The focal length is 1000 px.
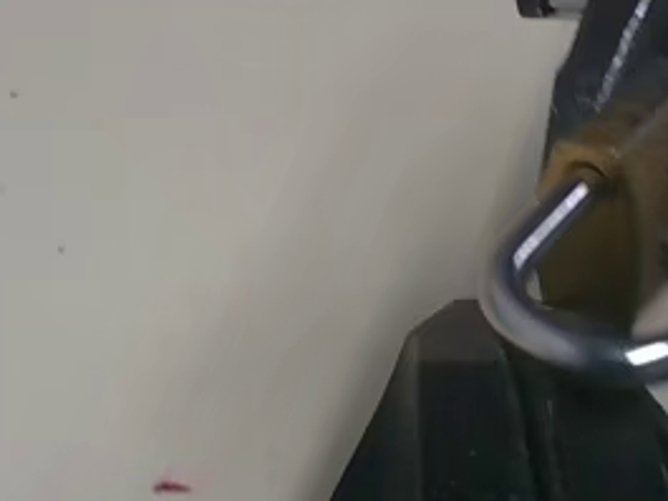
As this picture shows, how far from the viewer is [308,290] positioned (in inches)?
10.08

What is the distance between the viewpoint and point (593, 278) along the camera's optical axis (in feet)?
0.266

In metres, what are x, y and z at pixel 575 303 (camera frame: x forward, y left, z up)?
(0.081, -0.020, -0.004)

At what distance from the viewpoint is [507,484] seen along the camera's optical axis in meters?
0.064

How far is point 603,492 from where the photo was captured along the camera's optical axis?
0.065m

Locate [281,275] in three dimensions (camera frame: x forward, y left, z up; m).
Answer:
(0.259, 0.013, -0.006)

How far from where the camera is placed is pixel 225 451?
21.4 centimetres

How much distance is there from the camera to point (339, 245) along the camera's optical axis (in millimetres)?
271

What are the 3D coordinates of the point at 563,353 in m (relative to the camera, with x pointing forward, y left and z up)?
(0.072, -0.017, -0.008)

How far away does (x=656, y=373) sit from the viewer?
73 millimetres

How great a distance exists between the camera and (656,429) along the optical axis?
0.228ft

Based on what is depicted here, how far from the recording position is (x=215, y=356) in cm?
23.6
